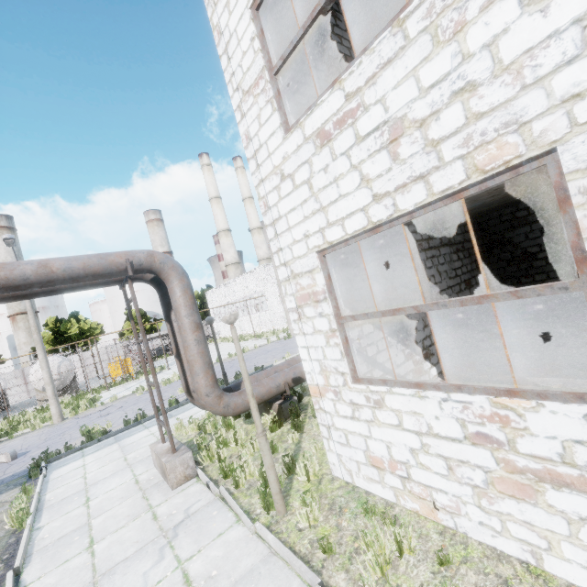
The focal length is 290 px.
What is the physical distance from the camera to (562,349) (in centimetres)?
711

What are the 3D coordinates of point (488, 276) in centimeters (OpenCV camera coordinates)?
(702, -61, 1057)

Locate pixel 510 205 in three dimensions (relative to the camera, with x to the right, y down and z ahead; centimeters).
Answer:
(732, -296, 991)

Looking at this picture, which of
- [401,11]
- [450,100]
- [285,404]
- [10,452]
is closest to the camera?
[450,100]

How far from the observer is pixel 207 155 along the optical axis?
5353cm

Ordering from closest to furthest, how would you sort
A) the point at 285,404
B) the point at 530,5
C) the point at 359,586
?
the point at 530,5 → the point at 359,586 → the point at 285,404

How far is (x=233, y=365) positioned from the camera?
1984cm

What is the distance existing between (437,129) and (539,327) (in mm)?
8833

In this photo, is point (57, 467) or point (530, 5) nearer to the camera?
point (530, 5)

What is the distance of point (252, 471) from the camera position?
596cm

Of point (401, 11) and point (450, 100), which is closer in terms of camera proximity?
point (450, 100)

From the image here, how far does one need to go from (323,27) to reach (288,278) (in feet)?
21.5

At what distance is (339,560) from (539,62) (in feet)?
17.9

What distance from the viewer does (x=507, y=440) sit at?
2.98 m

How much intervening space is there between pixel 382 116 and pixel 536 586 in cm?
505

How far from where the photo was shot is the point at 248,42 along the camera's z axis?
4.81 meters

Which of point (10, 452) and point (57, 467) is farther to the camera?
point (10, 452)

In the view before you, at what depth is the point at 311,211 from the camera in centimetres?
446

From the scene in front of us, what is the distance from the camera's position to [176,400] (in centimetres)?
1327

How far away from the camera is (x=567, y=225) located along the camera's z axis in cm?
236

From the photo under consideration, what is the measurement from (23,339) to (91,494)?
87239 millimetres

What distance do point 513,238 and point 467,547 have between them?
33.1ft

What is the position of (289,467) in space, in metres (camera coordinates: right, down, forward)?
(-0.08, 3.39, 5.73)
